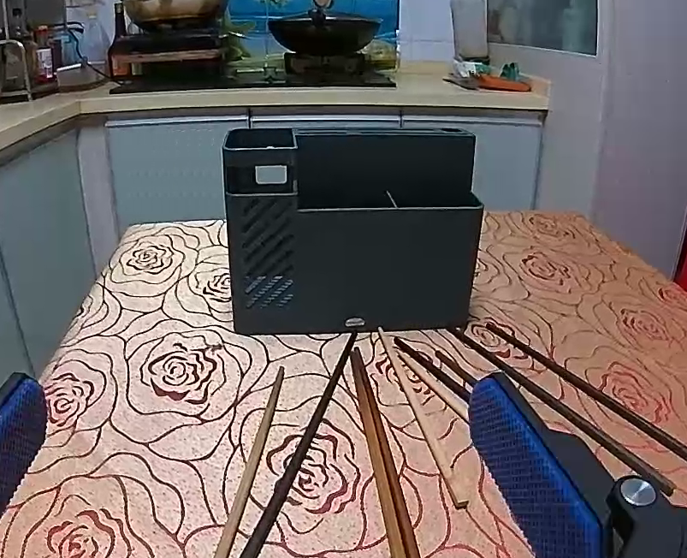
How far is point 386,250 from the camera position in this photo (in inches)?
16.83

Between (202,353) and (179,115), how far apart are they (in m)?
0.938

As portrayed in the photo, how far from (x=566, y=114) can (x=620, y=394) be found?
37.74 inches

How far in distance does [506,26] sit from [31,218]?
1448mm

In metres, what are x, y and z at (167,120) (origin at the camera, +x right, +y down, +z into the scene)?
(-0.421, -0.384, 1.185)

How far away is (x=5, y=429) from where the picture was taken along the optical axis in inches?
3.27

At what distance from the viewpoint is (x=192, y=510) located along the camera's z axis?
27.7 centimetres

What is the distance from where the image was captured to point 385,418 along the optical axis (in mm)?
362

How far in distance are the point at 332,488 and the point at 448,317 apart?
21.2 cm

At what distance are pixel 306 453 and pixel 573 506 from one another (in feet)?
0.891

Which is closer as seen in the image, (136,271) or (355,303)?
(355,303)

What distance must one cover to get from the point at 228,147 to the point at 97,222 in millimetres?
1070

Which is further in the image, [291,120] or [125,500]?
[291,120]

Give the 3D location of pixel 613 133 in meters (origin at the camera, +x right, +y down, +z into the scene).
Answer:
(0.595, -0.292, 1.003)

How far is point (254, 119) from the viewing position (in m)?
1.208

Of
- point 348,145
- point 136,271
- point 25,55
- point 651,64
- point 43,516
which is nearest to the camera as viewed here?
point 43,516

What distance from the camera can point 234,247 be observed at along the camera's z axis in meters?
0.416

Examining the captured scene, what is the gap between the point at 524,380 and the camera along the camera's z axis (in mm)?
398

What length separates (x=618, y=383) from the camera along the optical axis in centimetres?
39.3

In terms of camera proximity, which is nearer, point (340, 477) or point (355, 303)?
point (340, 477)

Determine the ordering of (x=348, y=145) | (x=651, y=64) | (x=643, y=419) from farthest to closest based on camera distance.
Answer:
(x=651, y=64)
(x=348, y=145)
(x=643, y=419)

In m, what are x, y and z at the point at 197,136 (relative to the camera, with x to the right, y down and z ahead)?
(-0.349, -0.344, 1.207)

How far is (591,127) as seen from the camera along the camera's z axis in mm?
1041
